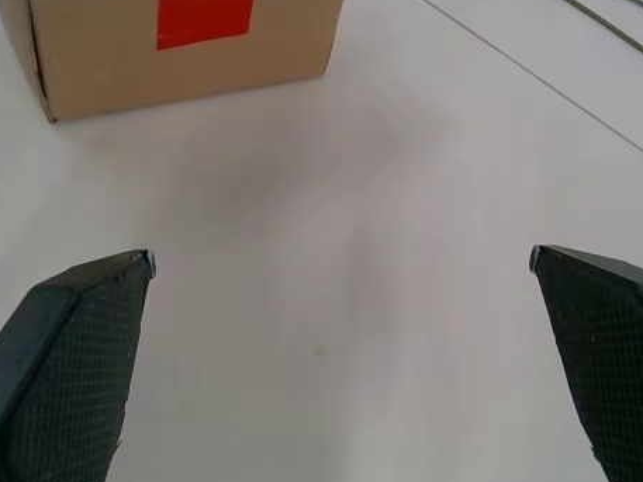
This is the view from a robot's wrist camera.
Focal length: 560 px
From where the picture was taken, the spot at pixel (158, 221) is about 21.7 cm away.
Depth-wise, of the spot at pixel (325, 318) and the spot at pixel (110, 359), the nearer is the spot at pixel (110, 359).
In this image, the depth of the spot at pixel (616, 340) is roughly 7.6 cm.
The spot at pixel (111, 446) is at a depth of 8.1 cm.
